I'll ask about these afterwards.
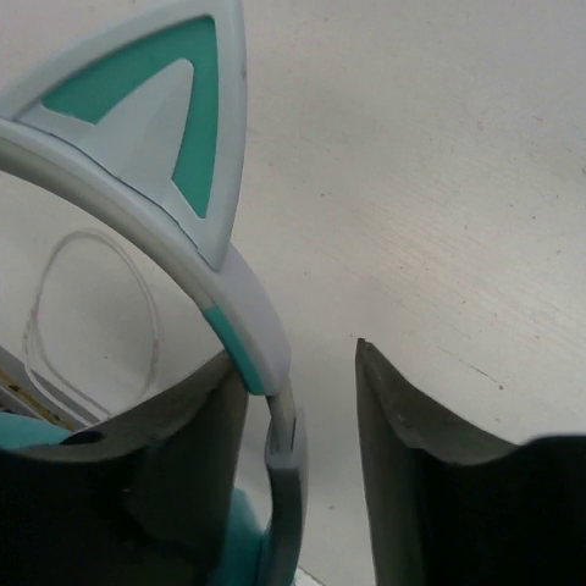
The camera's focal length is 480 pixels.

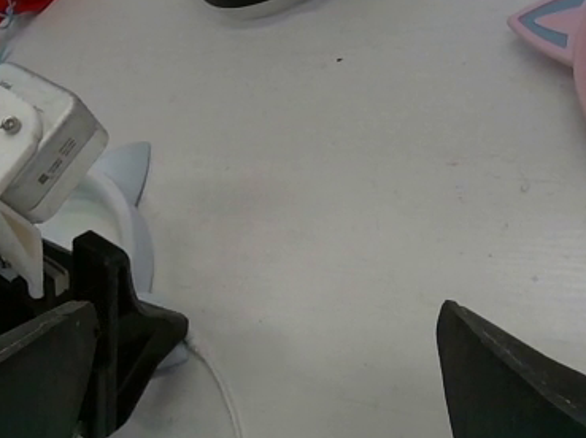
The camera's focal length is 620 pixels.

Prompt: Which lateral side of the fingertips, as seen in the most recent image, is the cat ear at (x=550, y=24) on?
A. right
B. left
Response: A. right

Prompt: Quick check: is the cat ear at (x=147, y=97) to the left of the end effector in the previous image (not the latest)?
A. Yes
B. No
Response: A. Yes

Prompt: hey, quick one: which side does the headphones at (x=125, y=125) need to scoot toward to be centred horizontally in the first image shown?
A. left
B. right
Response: B. right

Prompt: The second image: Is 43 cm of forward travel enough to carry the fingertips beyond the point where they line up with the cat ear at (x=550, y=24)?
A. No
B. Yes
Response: B. Yes

